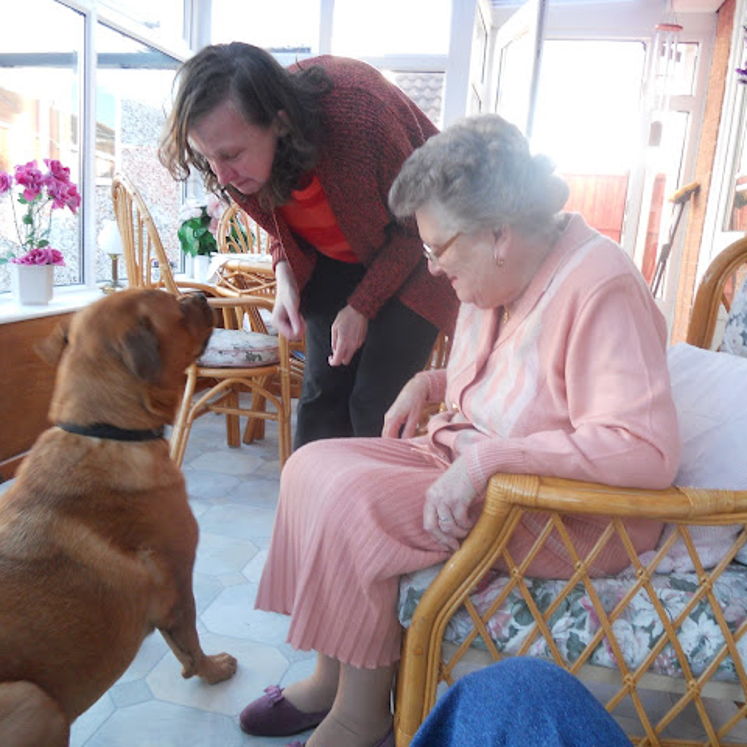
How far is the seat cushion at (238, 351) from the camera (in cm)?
262.1
